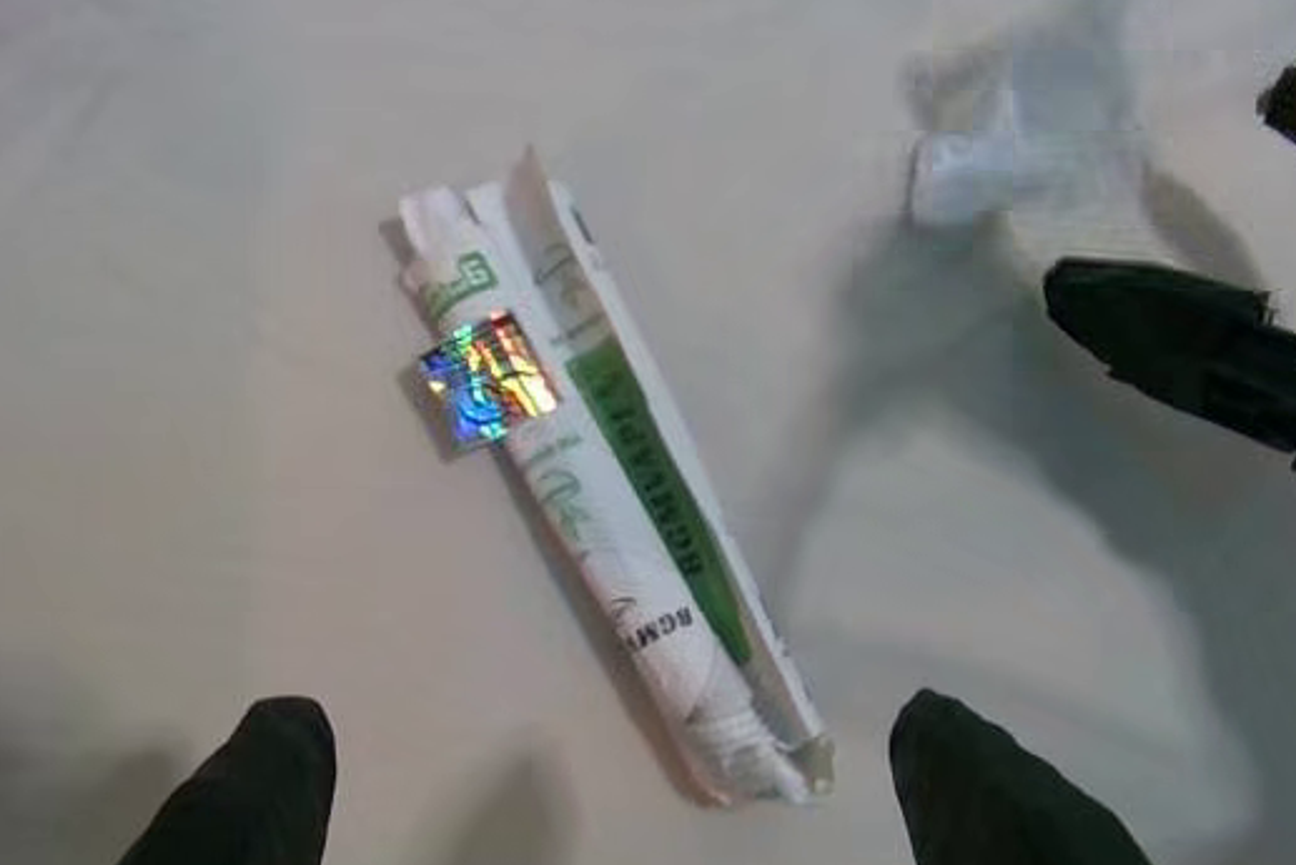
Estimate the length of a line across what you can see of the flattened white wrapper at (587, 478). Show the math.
Actual size ≈ 13.6 cm
Edge pixels: (440, 189), (752, 801)
Apparent size = √((752 − 440)² + (801 − 189)²) = 687 px
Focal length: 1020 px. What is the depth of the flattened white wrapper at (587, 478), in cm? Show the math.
Depth = focal length × actual size ÷ apparent size = 1020 × 13.6 ÷ 687 = 20.2 cm
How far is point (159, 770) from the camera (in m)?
0.164
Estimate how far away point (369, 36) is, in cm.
21.8
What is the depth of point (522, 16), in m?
0.228
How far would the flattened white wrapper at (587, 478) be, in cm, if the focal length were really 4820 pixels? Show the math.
Depth = focal length × actual size ÷ apparent size = 4820 × 13.6 ÷ 687 = 95.4 cm
